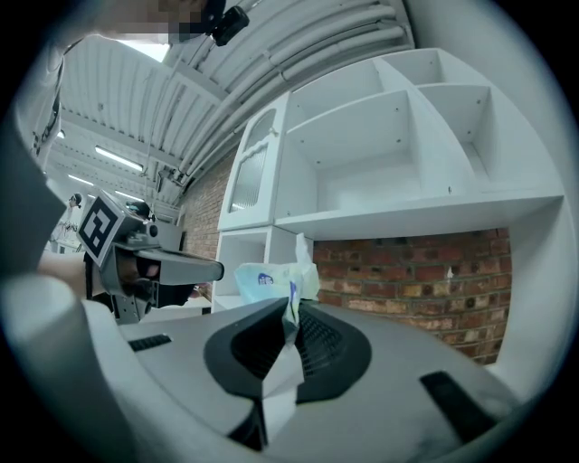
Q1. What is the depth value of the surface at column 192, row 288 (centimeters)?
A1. It's 16 centimeters away.

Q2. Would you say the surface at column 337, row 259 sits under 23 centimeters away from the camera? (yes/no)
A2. no

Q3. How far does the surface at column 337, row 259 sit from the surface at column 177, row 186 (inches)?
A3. I get 144 inches.

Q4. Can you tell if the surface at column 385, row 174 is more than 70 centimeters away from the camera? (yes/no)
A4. no

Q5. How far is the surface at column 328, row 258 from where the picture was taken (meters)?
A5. Depth: 0.54 meters.

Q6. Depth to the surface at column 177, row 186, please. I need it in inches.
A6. Roughly 101 inches from the viewpoint.

